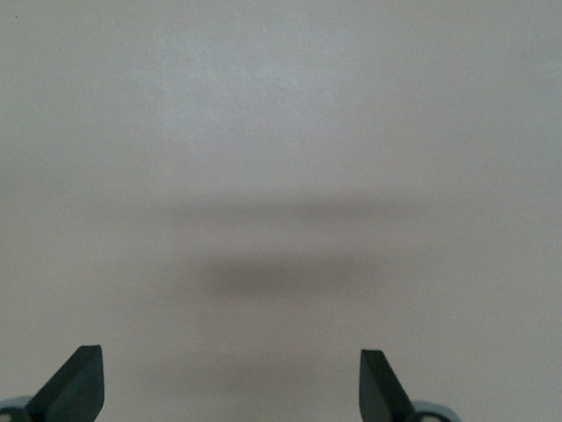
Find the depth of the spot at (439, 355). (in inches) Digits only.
23.0
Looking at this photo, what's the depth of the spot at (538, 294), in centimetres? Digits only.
57.8
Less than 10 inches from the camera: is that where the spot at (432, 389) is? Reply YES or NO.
NO
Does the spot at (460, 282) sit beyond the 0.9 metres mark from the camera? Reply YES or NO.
NO
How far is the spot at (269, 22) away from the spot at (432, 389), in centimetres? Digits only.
51.4
